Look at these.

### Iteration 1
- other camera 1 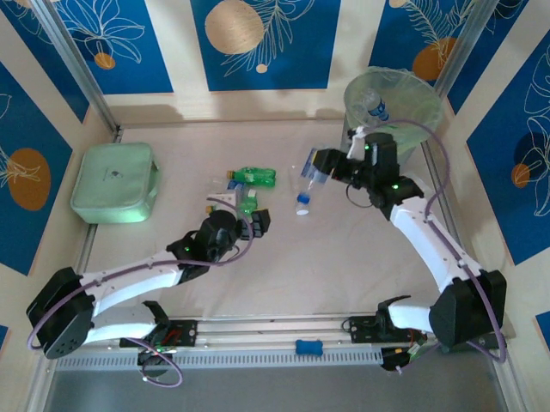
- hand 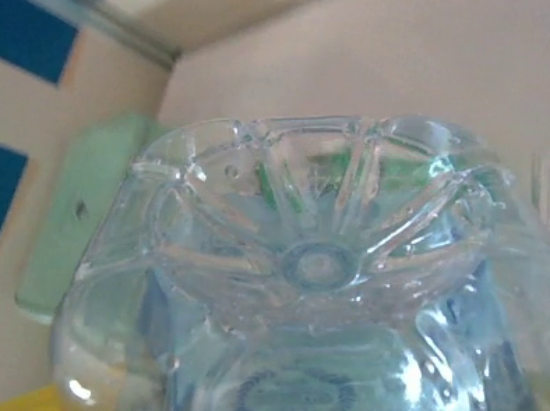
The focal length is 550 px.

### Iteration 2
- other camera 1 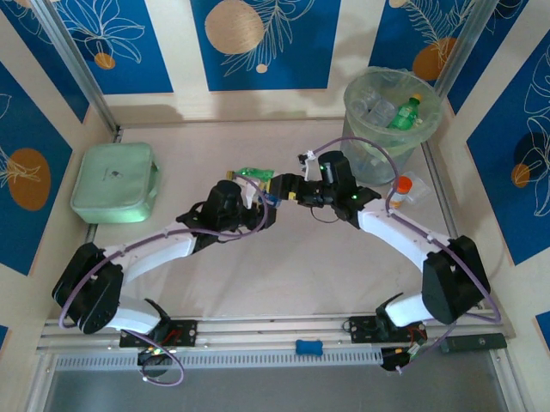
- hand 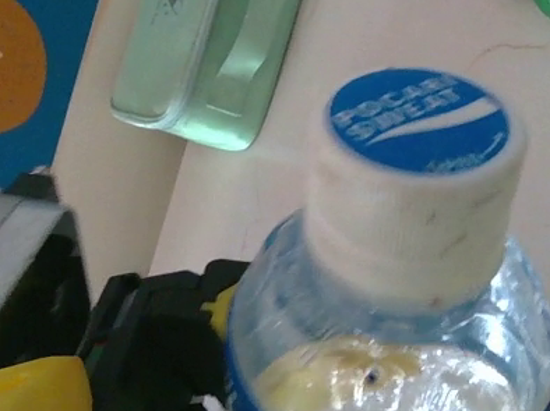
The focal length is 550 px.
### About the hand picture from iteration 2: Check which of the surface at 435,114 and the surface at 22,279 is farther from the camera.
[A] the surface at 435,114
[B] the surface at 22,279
B

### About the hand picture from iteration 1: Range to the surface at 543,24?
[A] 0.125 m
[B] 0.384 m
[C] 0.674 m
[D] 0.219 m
B

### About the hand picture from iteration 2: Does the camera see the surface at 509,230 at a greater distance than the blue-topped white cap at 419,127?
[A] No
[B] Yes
B

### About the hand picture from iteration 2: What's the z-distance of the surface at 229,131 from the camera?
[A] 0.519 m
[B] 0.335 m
A

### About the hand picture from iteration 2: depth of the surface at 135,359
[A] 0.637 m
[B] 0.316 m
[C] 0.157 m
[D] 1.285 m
C

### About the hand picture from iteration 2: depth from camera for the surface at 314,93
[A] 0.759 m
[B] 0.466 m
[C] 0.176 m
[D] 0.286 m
B

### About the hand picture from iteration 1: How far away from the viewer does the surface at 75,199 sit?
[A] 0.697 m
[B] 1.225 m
A

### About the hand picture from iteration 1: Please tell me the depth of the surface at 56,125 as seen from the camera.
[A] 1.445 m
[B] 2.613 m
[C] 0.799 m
C

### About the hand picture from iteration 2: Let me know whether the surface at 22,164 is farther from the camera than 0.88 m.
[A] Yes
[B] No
B

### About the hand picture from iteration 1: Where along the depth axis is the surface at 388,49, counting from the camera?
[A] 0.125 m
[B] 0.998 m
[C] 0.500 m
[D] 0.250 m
C

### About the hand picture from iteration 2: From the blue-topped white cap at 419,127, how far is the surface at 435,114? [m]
0.004 m

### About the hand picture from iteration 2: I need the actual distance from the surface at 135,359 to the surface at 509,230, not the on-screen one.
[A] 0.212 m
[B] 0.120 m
A

